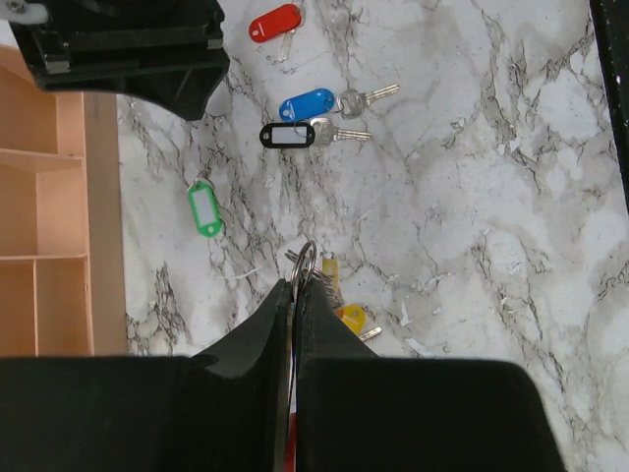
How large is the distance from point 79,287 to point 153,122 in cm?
15.9

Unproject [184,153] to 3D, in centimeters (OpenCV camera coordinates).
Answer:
(-12.0, -7.8, 34.3)

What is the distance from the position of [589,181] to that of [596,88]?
7.5cm

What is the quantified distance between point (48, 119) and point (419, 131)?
33.5cm

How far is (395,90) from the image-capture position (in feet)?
1.054

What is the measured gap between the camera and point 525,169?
0.989 feet

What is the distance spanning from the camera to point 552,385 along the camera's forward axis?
286 millimetres

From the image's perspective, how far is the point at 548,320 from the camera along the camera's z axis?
0.952 ft

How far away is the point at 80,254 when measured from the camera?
11.94 inches

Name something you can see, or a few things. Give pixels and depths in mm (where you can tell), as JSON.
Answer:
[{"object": "black key", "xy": [293, 136], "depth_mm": 327}, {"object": "keyring", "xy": [305, 264]}, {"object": "red key", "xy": [275, 23], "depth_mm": 336}, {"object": "blue key", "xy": [308, 104], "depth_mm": 327}, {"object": "yellow key", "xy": [349, 318]}]

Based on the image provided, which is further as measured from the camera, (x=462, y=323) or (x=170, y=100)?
(x=462, y=323)

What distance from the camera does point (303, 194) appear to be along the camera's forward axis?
32.5 centimetres

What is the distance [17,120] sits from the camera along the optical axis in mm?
319

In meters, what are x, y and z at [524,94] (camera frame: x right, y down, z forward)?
(0.166, -0.117, 0.306)

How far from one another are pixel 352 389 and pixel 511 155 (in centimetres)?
32.1

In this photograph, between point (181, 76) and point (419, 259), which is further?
point (419, 259)

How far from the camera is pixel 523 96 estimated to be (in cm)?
30.6
